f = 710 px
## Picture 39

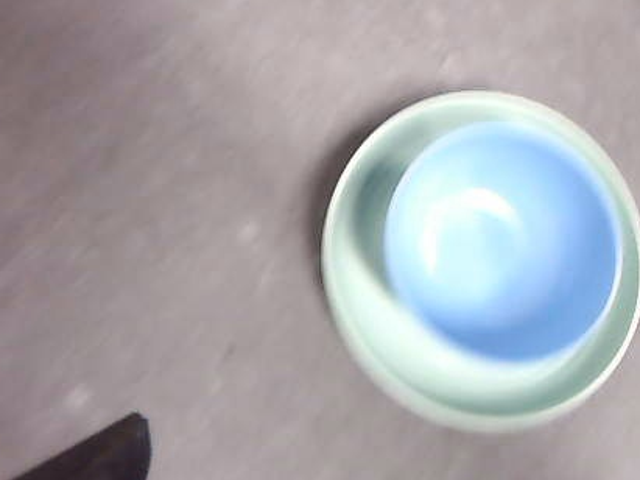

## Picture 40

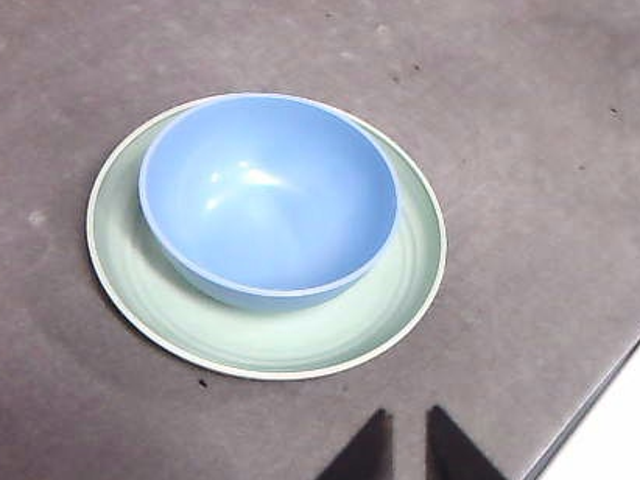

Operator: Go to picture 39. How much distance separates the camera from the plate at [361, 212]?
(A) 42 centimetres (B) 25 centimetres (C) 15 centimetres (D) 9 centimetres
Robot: (A) 42 centimetres
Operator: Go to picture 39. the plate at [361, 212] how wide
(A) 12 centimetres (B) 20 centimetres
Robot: (B) 20 centimetres
